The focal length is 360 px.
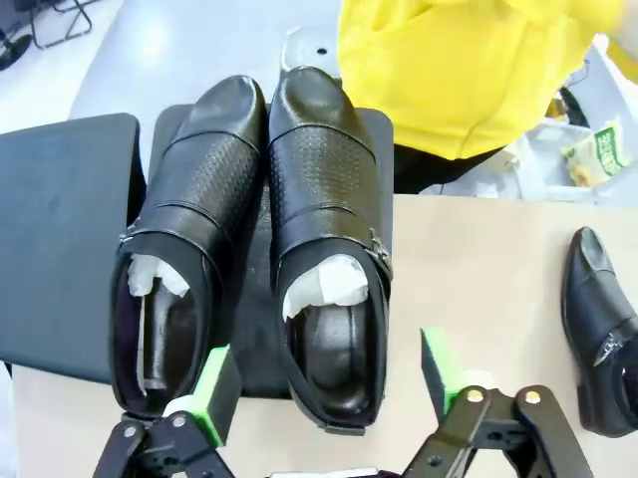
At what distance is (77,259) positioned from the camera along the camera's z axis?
0.28 metres

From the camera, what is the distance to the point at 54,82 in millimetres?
1540

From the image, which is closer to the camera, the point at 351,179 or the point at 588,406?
the point at 351,179

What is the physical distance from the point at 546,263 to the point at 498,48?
0.938 ft

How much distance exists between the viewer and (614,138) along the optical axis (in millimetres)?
1137

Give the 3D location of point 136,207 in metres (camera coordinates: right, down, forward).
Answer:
(-0.167, -0.033, 0.297)

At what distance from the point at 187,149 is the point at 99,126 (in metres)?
0.13

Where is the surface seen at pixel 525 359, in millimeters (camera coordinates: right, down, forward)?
(242, 136, 365)

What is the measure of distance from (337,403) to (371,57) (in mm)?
462

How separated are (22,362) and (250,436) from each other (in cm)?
26.0

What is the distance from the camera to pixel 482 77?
1.407ft

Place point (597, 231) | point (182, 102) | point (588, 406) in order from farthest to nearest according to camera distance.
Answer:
point (182, 102)
point (597, 231)
point (588, 406)

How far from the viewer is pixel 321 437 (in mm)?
335

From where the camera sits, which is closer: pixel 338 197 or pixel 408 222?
pixel 338 197

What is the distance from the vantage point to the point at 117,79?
157.6 cm

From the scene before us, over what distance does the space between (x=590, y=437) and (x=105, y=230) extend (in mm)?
617

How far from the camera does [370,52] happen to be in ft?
1.54

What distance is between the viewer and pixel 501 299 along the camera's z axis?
1.263 feet

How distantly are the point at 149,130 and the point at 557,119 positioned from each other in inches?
74.70

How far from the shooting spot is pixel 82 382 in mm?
332

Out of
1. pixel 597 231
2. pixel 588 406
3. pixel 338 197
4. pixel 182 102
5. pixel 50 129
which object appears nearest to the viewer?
pixel 338 197

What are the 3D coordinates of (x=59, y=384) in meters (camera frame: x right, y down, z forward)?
(-0.312, 0.167, 0.328)
